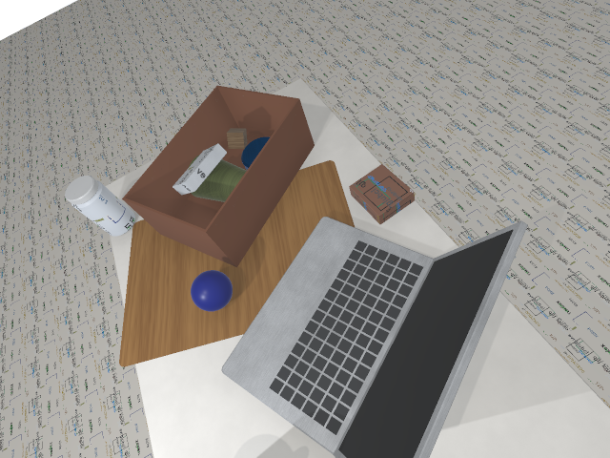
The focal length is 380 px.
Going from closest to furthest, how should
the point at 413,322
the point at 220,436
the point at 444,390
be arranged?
the point at 444,390, the point at 413,322, the point at 220,436

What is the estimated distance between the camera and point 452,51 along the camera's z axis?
2041 mm

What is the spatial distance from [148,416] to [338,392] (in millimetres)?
294

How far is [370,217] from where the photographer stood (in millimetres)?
658

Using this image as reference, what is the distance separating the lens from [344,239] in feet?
2.079

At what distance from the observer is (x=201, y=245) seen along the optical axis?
2.182ft

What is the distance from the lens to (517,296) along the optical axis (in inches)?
51.13

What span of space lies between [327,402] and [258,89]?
2.113m

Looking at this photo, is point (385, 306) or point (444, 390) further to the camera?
point (385, 306)

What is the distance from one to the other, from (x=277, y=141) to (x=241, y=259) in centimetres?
21.7

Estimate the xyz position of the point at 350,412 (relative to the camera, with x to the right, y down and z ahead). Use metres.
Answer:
(0.059, 0.238, 0.493)

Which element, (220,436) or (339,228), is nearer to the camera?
(220,436)

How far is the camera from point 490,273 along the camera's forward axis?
393 millimetres

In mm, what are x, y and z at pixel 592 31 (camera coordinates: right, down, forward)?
(1404, -962, 1858)

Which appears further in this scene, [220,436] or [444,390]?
[220,436]

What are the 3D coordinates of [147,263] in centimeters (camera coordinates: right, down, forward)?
(-30.3, 6.7, 72.9)

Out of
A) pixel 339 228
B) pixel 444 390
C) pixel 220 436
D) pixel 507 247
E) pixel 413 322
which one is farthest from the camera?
pixel 339 228

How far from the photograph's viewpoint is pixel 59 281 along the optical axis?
6.153 feet

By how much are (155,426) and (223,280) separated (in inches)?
9.17

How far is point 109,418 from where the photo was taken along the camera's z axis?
1436mm

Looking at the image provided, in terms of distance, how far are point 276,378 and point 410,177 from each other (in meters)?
1.312

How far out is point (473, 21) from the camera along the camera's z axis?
2.128 meters

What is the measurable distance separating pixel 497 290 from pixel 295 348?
29.5 cm
